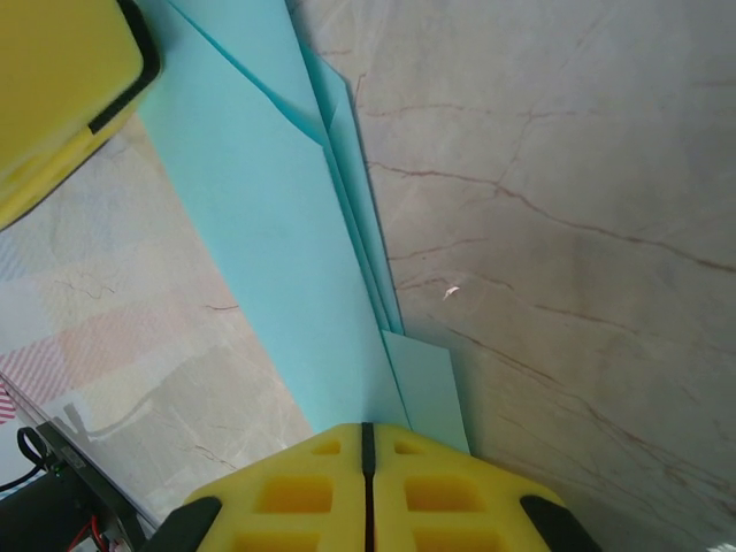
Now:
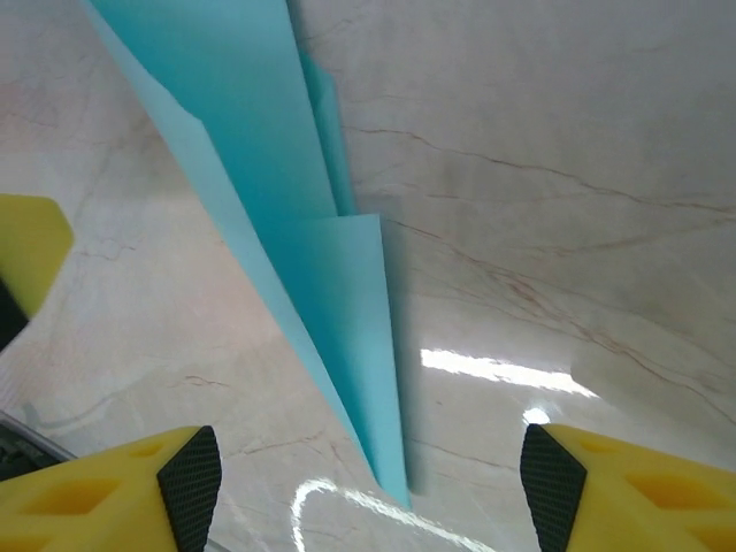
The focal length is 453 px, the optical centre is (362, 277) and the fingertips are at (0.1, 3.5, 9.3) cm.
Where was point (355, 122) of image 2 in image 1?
[386, 155]
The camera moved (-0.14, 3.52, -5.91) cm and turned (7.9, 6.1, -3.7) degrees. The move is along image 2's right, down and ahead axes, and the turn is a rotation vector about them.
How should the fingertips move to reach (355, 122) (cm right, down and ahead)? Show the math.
Match in image 1: (386, 155)
Lens distortion: small
With the camera's turn undone = (386, 155) rotated by (-7.9, -6.1, 3.7) degrees = (343, 220)
Shift in y = 220 - 122 = 98 px
Pixels from centre = 220 - 277 = -57 px
Depth = (focal length * move down - pixels from centre * move ahead) / shift = (453 * 3.52 - (-57) * (-5.91)) / 98 = (1594.56 - 336.87) / 98 = 1257.69 / 98 = 12.8 cm
Right of the camera = (x - centre x) * depth / focal length = (355 - 362) * 12.8 / 453 = -0.2 cm
Down from the camera = (y - centre y) * depth / focal length = (122 - 277) * 12.8 / 453 = -4.4 cm
Offset = (right, down, depth) - fingertips = (-0.2, -4.4, 12.8) - (0.1, 3.5, 9.3) = (-0.3, -7.9, 3.5) cm
Is that point where the fingertips would close? no
